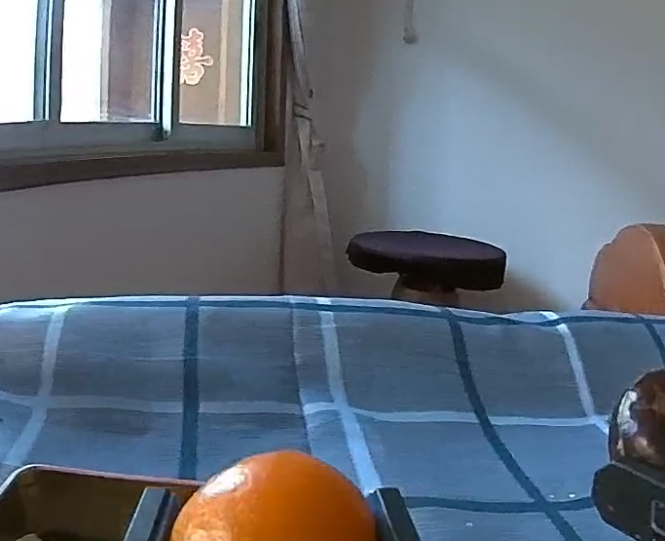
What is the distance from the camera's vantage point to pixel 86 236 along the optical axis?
1484 millimetres

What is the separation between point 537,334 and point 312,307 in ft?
0.629

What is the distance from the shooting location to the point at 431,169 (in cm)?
263.1

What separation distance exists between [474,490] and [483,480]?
15 millimetres

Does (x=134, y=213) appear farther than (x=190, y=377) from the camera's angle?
Yes

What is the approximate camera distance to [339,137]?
275.0 cm

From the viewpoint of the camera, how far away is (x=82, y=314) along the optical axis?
16.84 inches

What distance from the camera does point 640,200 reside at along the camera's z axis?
2319 mm

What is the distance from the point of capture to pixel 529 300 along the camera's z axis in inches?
101.40

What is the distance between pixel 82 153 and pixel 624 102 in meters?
2.098

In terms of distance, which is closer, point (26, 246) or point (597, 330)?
point (597, 330)

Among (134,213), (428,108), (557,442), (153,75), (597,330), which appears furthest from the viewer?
(428,108)

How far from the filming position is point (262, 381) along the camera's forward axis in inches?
16.12

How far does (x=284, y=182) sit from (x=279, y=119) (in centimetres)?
27.9

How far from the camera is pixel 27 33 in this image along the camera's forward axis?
131.0 cm

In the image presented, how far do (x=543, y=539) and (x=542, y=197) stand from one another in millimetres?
2383

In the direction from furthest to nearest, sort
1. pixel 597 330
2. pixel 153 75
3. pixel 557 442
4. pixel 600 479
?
1. pixel 153 75
2. pixel 597 330
3. pixel 557 442
4. pixel 600 479

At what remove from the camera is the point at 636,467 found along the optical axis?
0.424 ft

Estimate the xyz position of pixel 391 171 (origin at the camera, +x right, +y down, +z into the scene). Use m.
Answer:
(0.273, -0.453, 2.700)

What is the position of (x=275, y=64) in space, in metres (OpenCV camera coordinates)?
(-0.224, -0.871, 2.421)

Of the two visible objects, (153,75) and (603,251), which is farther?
(603,251)

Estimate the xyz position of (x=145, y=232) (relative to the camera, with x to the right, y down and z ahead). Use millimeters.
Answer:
(-553, -121, 1728)

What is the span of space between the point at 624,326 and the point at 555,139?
6.965 ft
